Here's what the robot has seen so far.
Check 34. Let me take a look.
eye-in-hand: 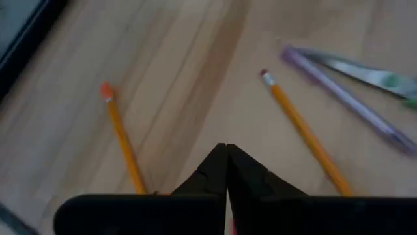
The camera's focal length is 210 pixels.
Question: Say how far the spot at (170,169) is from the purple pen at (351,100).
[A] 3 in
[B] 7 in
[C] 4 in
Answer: [B] 7 in

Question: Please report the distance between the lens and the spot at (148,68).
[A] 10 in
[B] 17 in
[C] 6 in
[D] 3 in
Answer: [A] 10 in

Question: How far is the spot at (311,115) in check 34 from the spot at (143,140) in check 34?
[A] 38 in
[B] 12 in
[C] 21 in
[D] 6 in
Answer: [D] 6 in

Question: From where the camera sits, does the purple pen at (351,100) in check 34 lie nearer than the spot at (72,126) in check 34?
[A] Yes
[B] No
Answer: [A] Yes

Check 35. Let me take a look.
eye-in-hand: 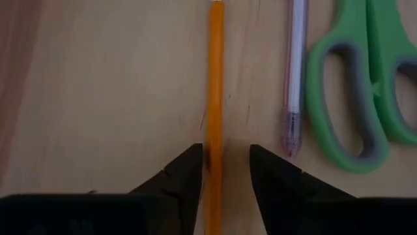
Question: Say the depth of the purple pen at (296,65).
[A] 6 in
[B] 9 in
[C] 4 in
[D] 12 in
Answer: [C] 4 in

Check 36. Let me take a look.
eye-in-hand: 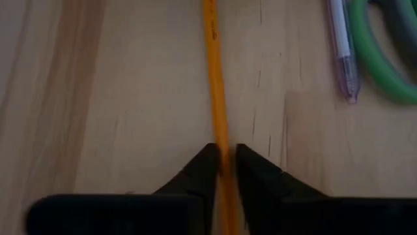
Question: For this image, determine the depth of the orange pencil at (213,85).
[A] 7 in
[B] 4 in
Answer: [B] 4 in

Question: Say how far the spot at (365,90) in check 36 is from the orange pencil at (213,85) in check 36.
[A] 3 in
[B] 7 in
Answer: [A] 3 in

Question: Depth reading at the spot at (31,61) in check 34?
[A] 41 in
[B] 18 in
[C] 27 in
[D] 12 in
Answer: [D] 12 in

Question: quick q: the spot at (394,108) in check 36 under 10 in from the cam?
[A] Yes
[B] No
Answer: [A] Yes

